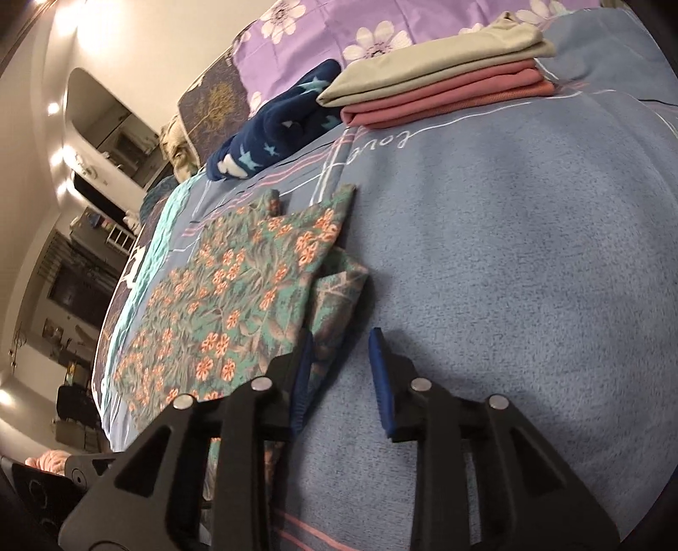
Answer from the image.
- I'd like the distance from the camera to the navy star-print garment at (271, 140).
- 34.1 centimeters
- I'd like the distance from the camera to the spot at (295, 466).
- 10.4 centimeters
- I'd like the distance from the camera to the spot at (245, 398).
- 6.9 centimeters
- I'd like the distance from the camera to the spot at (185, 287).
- 32.6 centimeters
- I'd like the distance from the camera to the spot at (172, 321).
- 28.8 centimeters
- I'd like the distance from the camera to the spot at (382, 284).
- 13.4 centimeters
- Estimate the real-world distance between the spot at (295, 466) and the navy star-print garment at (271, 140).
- 38.3 centimeters
